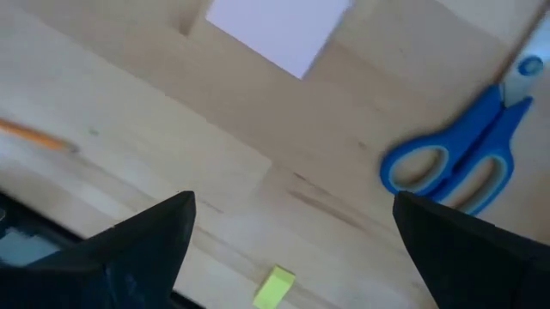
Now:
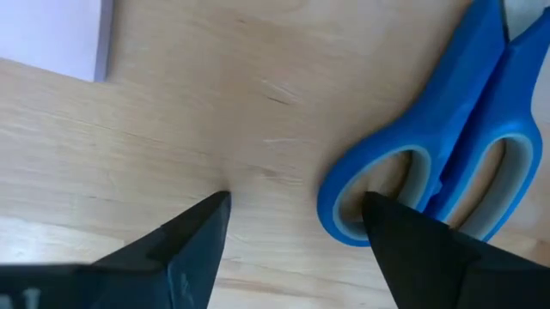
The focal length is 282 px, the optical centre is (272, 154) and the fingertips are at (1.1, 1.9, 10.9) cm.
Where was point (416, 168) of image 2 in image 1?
[440, 160]
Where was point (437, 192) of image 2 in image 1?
[448, 177]
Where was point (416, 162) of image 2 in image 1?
[441, 157]
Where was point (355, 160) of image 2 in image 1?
[408, 148]
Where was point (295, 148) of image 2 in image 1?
[378, 134]
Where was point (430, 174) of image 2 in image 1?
[445, 166]
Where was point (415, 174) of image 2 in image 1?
[439, 164]
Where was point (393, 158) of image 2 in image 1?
[430, 151]
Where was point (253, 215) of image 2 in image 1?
[344, 165]
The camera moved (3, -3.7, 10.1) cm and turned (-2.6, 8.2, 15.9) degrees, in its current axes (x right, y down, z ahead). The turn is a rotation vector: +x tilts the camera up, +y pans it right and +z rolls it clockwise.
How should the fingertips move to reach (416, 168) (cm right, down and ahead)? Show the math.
In image 1: (440, 160)
Lens distortion: small
Corrected for the turn = (440, 160) rotated by (2.6, -8.2, -15.9) degrees = (384, 109)
Shift in y = 109 - 168 = -59 px
Pixels from centre = 109 - 154 = -45 px
Depth = (focal length * move down - pixels from centre * move ahead) / shift = (282 * (-3.7) - (-45) * 10.1) / (-59) = (-1043.4 - (-454.5)) / (-59) = -588.9 / (-59) = 10.0 cm
Right of the camera = (x - centre x) * depth / focal length = (416 - 272) * 10.0 / 282 = 5.1 cm
Down from the camera = (y - centre y) * depth / focal length = (168 - 154) * 10.0 / 282 = 0.5 cm
From the fingertips = (right, down, depth) - fingertips = (5.1, 0.5, 10.0) - (1.1, 1.9, 10.9) = (4.0, -1.4, -0.9) cm
Is that point where the fingertips would close? maybe
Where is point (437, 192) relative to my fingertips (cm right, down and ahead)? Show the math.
In image 1: (448, 177)
Lens distortion: small
Corrected for the turn = (448, 177) rotated by (2.6, -8.2, -15.9) degrees = (395, 123)
Shift in y = 123 - 192 = -69 px
Pixels from centre = 123 - 154 = -31 px
Depth = (focal length * move down - pixels from centre * move ahead) / shift = (282 * (-3.7) - (-31) * 10.1) / (-69) = (-1043.4 - (-313.1)) / (-69) = -730.3 / (-69) = 10.6 cm
Right of the camera = (x - centre x) * depth / focal length = (437 - 272) * 10.6 / 282 = 6.2 cm
Down from the camera = (y - centre y) * depth / focal length = (192 - 154) * 10.6 / 282 = 1.4 cm
From the fingertips = (right, down, depth) - fingertips = (6.2, 1.4, 10.6) - (1.1, 1.9, 10.9) = (5.1, -0.5, -0.3) cm
Is that point where the fingertips would close? no
